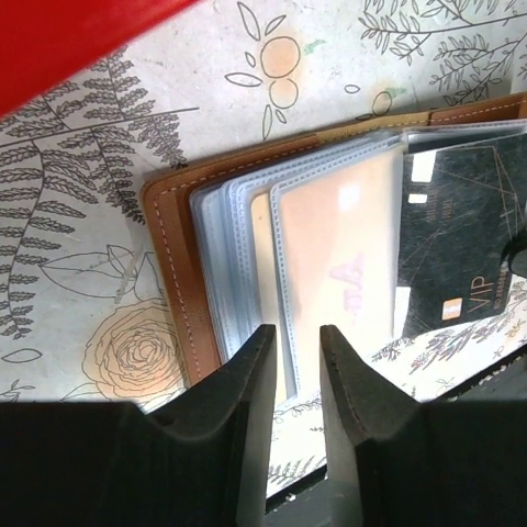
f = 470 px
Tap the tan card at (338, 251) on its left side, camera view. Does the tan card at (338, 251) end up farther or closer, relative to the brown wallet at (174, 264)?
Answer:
farther
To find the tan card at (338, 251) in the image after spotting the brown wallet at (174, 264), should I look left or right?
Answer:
right
